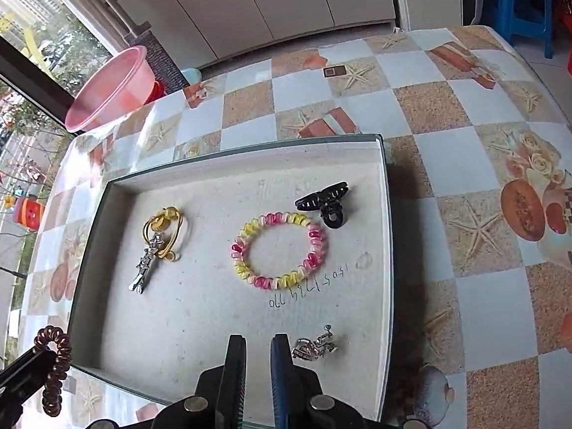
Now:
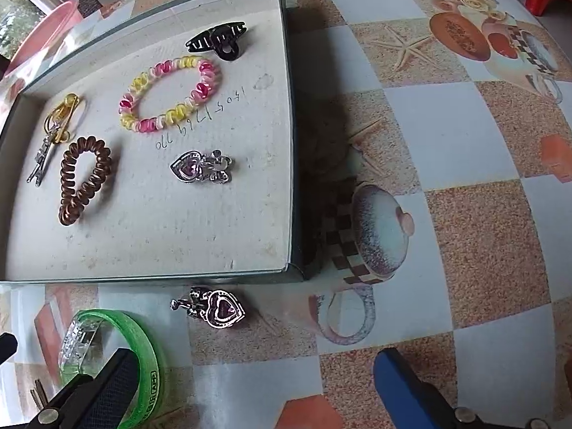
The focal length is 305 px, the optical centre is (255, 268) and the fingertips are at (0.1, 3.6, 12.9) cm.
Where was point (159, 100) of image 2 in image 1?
[270, 253]
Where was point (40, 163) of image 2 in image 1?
[142, 274]
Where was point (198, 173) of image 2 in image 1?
[317, 352]
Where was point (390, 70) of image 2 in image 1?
[463, 258]
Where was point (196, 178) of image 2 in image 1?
[315, 355]
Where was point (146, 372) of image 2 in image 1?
out of view
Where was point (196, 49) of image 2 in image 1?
[304, 208]
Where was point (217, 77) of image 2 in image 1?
[324, 245]
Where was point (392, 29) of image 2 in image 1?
[470, 206]
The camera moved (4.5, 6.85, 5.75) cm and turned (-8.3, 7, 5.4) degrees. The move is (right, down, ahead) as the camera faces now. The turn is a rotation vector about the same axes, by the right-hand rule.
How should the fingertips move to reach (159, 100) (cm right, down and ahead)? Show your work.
Same point in image 1: (270, 253)
Lens distortion: too large to triangulate
Depth ≈ 17.8 cm
Right of the camera ≈ -6.5 cm
Down from the camera ≈ -11.5 cm
Offset = (right, down, depth) - fingertips = (-6.5, -11.5, 17.8) - (0.1, 3.6, 12.9) = (-6.6, -15.1, 4.9) cm
Between the fingers? no
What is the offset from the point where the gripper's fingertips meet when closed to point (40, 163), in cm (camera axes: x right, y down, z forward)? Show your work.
Same point in image 1: (142, 274)
Lens distortion: too large to triangulate
Depth ≈ 20.5 cm
Right of the camera ≈ -18.7 cm
Down from the camera ≈ -9.1 cm
Offset = (right, down, depth) - fingertips = (-18.7, -9.1, 20.5) - (0.1, 3.6, 12.9) = (-18.8, -12.7, 7.6) cm
Between the fingers? no
